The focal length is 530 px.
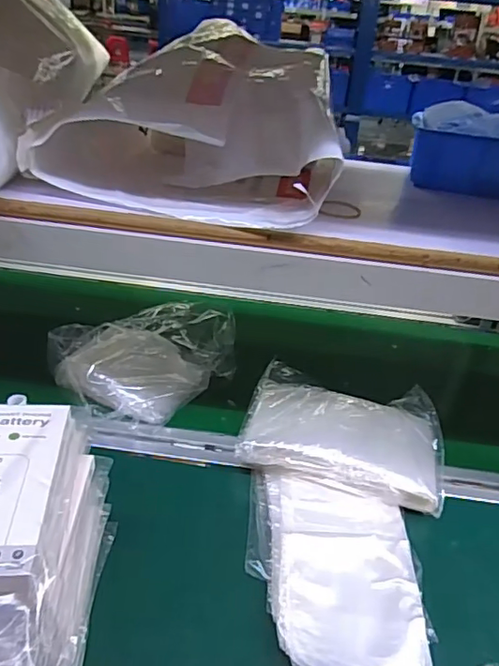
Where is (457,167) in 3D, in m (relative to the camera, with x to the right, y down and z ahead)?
(0.230, -0.184, 0.592)

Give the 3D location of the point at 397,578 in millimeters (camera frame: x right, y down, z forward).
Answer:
(118, 196, 427)

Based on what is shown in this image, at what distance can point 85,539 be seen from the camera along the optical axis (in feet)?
1.233

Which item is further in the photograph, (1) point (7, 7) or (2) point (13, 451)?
(1) point (7, 7)

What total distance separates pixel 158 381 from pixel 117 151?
10.12 inches

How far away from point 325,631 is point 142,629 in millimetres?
133

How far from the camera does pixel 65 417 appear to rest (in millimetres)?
371

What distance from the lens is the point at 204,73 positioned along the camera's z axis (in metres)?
0.480

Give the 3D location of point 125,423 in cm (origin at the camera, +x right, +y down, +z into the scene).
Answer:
(-12.7, 9.2, 54.4)

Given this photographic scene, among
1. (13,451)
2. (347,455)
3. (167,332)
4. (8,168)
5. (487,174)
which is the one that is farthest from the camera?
(167,332)

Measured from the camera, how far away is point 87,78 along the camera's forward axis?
62.5cm

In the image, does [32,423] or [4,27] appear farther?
[4,27]

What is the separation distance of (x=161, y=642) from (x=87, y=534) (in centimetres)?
9.6

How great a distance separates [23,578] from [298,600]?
0.216m

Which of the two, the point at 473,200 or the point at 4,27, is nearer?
the point at 4,27

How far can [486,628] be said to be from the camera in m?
0.427

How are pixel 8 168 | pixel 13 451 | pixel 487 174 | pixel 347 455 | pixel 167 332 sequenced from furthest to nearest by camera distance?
pixel 167 332 → pixel 487 174 → pixel 347 455 → pixel 8 168 → pixel 13 451

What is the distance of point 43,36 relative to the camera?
56.1 centimetres

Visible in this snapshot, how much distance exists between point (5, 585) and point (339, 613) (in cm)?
24.8

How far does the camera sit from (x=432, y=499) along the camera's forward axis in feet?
1.580

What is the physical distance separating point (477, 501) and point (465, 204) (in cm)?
31.0

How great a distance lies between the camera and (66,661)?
316 mm

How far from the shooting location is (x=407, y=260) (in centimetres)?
44.4
